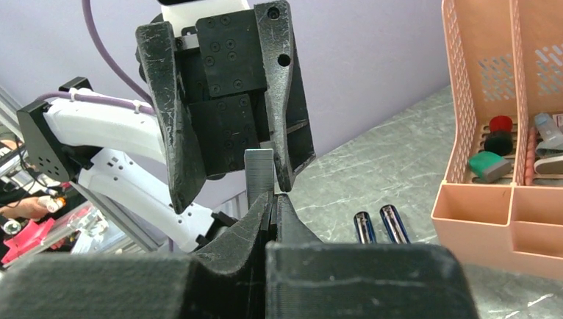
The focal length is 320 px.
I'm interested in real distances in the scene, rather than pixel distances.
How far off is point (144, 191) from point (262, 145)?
1.024 feet

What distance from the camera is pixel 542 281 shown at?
14.33 inches

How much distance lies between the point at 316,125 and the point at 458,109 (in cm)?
34.6

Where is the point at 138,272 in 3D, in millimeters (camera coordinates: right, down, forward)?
(-15, 11, 33)

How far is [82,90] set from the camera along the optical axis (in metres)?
0.403

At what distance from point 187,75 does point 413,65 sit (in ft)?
2.290

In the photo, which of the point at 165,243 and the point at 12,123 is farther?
the point at 165,243

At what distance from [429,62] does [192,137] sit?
751 millimetres

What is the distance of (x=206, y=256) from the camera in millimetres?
75

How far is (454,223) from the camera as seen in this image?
382 millimetres

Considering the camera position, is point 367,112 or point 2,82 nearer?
point 2,82

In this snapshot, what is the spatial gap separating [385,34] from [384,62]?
0.205 ft

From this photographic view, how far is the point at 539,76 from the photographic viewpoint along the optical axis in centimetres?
50.2

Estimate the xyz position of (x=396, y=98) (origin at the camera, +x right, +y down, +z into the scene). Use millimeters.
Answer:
(290, -155, 797)

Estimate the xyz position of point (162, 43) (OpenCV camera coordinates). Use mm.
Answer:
(-70, -68, 189)

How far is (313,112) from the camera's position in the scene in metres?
0.771

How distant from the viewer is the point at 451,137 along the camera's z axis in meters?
0.629

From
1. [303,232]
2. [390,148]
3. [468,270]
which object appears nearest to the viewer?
[303,232]

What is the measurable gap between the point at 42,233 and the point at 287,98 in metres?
1.415

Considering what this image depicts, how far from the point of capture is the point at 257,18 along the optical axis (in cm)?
19.0

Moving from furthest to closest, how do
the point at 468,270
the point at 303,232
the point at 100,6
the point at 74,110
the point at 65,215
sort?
the point at 65,215 > the point at 100,6 > the point at 468,270 > the point at 74,110 > the point at 303,232

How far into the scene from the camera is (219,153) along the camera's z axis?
215 mm
